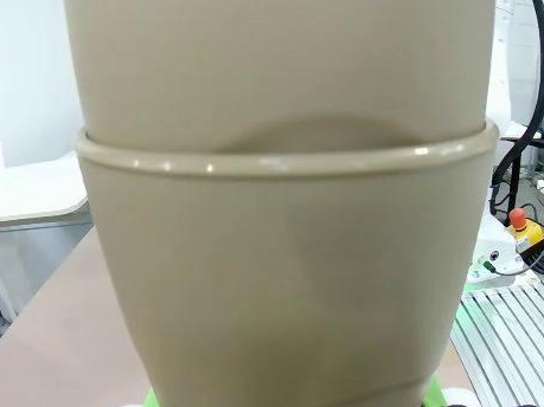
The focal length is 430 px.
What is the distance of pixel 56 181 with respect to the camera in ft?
4.207

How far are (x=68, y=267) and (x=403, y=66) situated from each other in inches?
30.07

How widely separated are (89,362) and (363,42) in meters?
0.524

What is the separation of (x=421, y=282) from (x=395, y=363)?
0.060 ft

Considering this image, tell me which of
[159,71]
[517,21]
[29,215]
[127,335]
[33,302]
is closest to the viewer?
[159,71]

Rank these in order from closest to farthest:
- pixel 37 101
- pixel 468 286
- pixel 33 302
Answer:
pixel 33 302
pixel 468 286
pixel 37 101

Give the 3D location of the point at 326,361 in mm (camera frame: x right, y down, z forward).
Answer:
(9, 27, 69)

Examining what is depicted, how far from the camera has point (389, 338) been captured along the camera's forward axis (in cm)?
7.0

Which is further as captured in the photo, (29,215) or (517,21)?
(517,21)

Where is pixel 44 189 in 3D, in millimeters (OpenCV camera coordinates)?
(-701, -51, 1203)

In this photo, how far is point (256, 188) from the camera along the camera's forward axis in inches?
2.15

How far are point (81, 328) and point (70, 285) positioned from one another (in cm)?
13.5

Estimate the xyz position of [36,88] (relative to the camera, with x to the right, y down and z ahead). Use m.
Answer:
(-1.271, -0.650, 2.046)

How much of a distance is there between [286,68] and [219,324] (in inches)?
1.58

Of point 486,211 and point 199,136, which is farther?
point 486,211

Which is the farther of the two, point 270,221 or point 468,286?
point 468,286

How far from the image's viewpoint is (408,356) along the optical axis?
0.075m

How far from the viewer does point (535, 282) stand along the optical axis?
2.568ft

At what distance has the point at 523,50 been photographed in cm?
324.5

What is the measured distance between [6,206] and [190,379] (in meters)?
1.277

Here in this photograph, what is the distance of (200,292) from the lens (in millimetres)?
64

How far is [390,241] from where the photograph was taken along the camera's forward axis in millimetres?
60

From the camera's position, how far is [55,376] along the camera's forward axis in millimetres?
439
